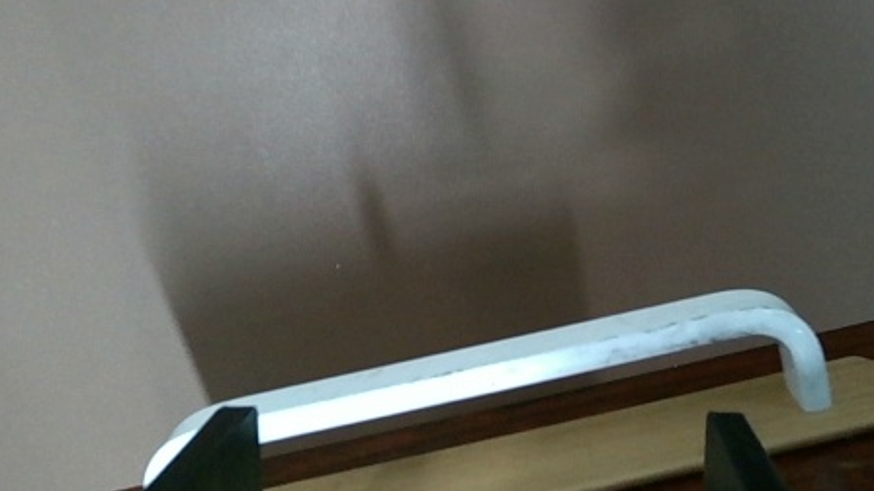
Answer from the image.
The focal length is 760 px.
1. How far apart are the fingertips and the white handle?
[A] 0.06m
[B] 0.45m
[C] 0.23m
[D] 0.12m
[A] 0.06m
